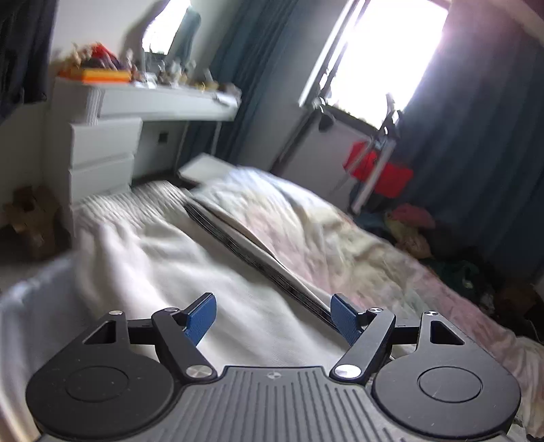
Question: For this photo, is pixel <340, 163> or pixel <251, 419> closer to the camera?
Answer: pixel <251, 419>

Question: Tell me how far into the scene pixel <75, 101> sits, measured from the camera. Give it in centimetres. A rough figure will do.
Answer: 68cm

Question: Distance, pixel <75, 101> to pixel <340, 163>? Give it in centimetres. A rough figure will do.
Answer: 168cm

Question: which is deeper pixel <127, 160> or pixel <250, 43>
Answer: pixel <250, 43>

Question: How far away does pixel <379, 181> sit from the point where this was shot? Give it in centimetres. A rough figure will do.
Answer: 125cm

